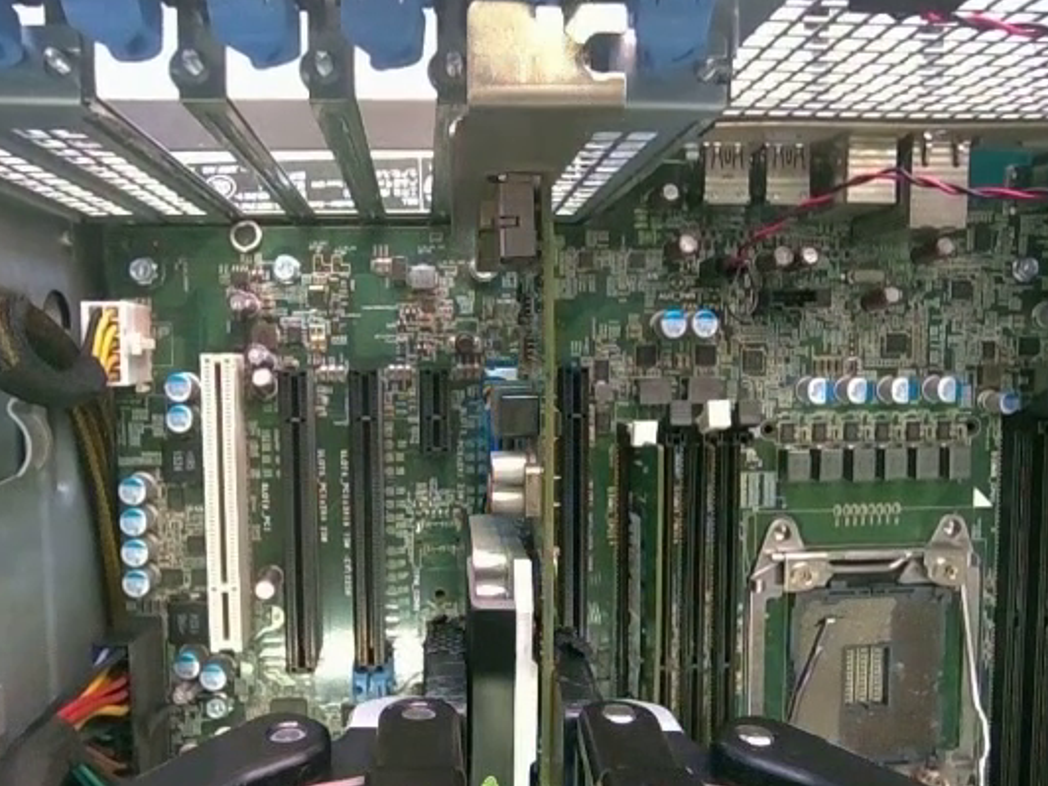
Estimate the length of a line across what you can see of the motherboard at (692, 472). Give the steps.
Real span ≈ 27.8 cm
Opposite edges: (121, 434), (1015, 495)
Apparent span = √((1015 − 121)² + (495 − 434)²) = 896 px
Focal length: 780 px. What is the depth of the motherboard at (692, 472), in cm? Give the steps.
Depth = focal length × real span ÷ apparent span = 780 × 27.8 ÷ 896 = 24.2 cm
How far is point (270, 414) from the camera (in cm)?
23.1
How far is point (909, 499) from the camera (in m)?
0.244
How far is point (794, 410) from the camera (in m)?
0.240
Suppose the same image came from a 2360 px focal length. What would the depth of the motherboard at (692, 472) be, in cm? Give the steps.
Depth = focal length × real span ÷ apparent span = 2360 × 27.8 ÷ 896 = 73.2 cm
